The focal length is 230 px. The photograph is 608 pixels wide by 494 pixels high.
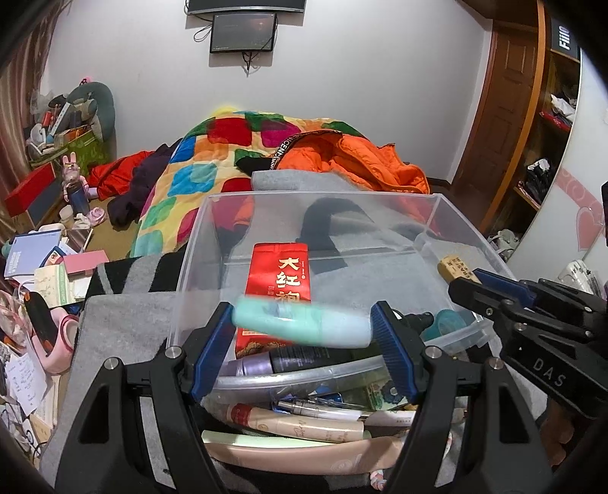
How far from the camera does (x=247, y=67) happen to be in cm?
116.8

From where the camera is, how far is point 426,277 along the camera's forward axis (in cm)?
24.1

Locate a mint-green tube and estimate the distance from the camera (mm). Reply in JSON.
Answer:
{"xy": [300, 323], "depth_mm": 106}

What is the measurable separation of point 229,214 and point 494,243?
1.598 metres

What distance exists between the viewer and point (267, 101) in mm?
1379

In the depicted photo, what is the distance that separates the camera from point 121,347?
139mm

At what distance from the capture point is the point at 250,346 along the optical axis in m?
0.138

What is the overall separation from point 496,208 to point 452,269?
53.60 inches

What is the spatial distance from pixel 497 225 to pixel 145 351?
172.4cm

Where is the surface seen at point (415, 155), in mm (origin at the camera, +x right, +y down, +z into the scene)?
(1036, -836, 1897)

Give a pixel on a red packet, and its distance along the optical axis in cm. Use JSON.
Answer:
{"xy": [279, 281], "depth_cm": 20.0}

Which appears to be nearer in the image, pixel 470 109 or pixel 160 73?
pixel 160 73

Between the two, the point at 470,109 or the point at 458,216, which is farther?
the point at 470,109

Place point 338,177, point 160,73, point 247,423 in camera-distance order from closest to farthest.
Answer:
point 247,423, point 338,177, point 160,73

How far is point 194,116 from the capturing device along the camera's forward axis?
4.317 feet

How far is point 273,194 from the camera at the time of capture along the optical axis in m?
0.204

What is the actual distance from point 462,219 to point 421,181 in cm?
37.1

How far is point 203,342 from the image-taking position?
7.9 centimetres

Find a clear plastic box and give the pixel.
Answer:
[448, 212]

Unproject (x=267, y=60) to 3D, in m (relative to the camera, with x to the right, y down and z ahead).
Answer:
(-0.241, -1.211, 1.168)
